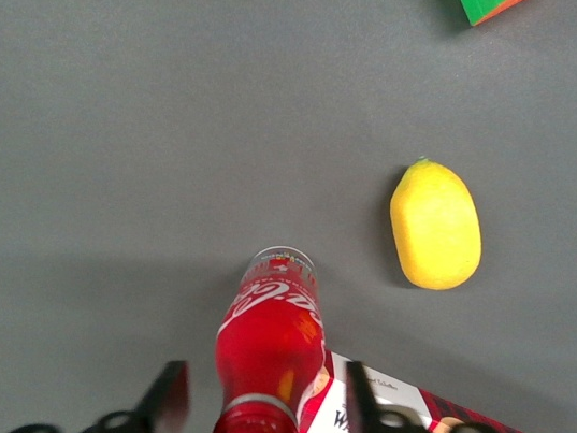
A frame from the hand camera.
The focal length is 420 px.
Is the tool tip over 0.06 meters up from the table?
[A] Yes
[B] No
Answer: [A] Yes
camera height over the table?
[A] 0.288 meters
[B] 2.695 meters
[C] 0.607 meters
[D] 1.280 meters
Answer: [A] 0.288 meters
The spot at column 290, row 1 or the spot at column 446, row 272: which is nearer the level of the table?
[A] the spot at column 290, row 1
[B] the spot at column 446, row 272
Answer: [A] the spot at column 290, row 1
